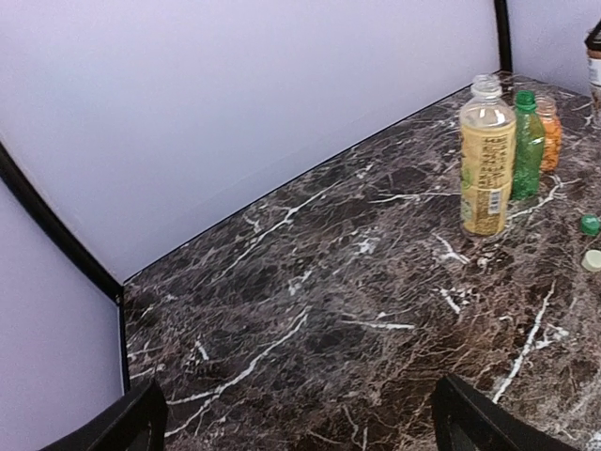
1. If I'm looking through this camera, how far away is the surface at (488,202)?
32.3cm
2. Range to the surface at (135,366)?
41.3cm
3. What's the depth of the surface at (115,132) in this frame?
47.3cm
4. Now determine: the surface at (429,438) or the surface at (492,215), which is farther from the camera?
the surface at (492,215)
